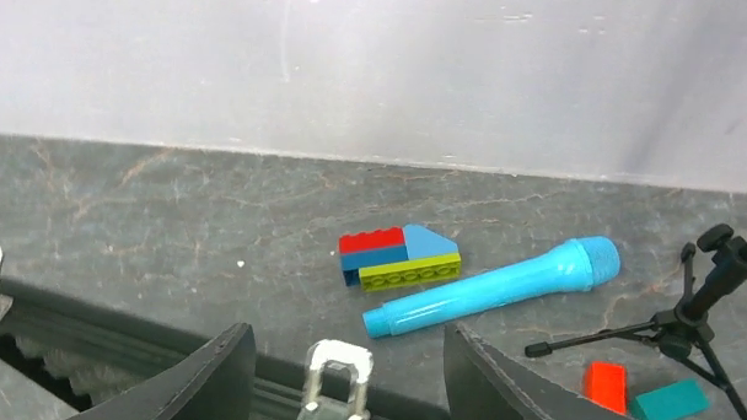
> From the tips of the fingers, how far forward along the approach axis is the yellow block at (430, 269)? (Unit: centimeters)
23.9 cm
> lateral delta fingertips to the yellow block at (430, 269)
(Unit: centimeters)
right 7.3 cm
